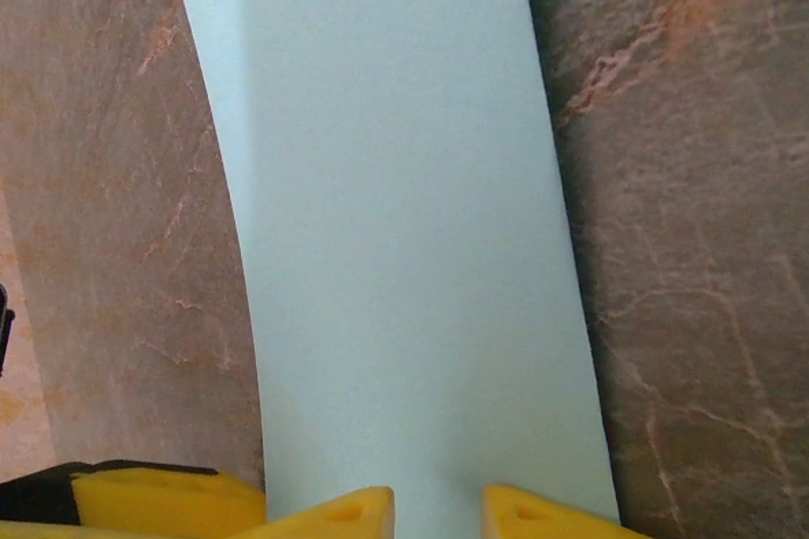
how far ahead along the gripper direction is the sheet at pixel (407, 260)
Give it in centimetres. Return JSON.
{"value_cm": 2.4}

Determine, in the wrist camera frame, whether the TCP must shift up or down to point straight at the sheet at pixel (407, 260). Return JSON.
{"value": "up"}

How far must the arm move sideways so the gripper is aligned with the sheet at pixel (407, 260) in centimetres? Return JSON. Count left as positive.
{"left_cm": 0.6}

